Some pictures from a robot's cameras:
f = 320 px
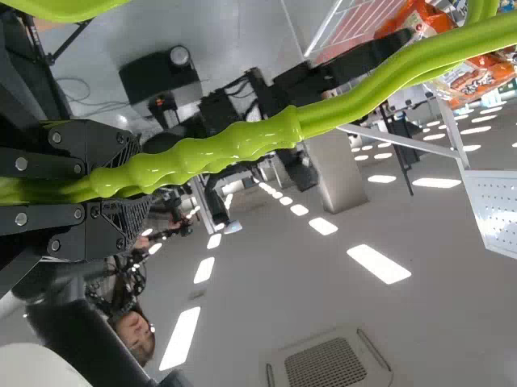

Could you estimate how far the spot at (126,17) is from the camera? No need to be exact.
Approx. 1.8 m
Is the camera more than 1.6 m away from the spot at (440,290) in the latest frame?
Yes
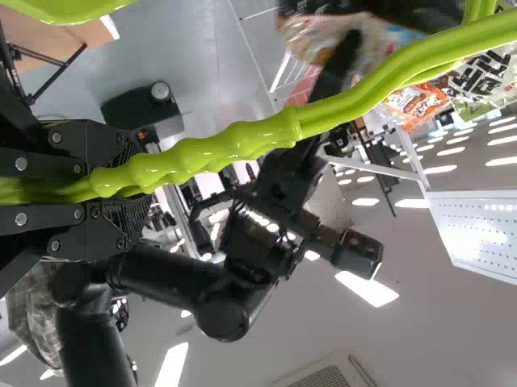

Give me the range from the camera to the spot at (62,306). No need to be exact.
Approx. 0.5 m
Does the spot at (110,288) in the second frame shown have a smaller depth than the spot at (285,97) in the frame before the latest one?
No
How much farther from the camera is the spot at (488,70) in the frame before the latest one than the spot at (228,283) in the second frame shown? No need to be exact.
0.1 m
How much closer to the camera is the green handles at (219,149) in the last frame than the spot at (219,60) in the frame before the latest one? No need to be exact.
2.8 m
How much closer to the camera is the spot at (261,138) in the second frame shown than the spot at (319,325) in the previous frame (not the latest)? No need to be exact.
2.8 m
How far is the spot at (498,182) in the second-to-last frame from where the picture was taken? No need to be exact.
Approx. 0.6 m
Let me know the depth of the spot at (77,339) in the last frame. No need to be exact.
Approx. 0.5 m
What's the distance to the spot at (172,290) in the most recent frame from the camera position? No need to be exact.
Approx. 0.4 m
